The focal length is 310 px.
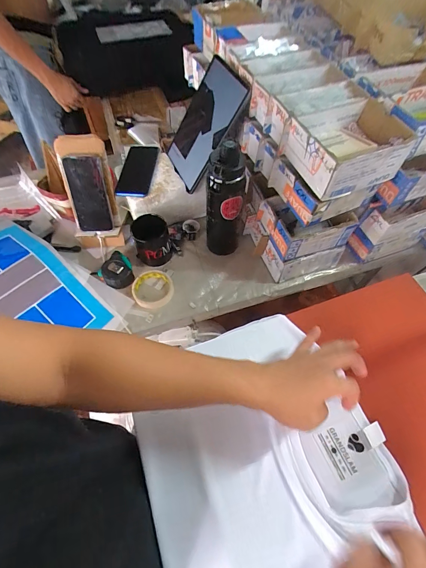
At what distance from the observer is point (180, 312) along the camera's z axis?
69.2 centimetres

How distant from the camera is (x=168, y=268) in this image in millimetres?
767

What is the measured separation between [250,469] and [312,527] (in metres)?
0.095

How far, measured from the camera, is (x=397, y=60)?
601 millimetres

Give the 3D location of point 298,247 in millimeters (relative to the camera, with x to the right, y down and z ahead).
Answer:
(176, -74, 626)

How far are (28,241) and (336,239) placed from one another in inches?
27.88

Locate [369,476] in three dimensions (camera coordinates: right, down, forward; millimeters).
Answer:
(205, 254, 403)

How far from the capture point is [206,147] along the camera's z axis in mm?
694

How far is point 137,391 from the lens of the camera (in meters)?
0.332

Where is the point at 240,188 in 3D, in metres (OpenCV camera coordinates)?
(0.054, -0.190, 0.607)

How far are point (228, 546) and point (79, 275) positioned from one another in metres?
0.578

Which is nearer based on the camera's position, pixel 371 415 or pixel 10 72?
pixel 371 415

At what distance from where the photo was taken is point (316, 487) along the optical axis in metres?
0.399

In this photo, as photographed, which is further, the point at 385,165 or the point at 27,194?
the point at 27,194

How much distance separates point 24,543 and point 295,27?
1002 mm

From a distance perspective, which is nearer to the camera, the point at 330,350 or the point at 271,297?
the point at 330,350

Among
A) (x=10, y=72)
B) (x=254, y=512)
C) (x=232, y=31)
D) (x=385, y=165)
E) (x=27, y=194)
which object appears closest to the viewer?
(x=254, y=512)

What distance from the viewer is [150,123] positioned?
45.01 inches

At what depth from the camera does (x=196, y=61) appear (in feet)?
2.563

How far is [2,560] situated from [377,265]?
0.854 m

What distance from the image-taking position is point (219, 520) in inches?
15.35

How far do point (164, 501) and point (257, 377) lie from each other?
213 mm

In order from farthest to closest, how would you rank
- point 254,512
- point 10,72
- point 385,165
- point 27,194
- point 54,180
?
1. point 10,72
2. point 27,194
3. point 54,180
4. point 385,165
5. point 254,512
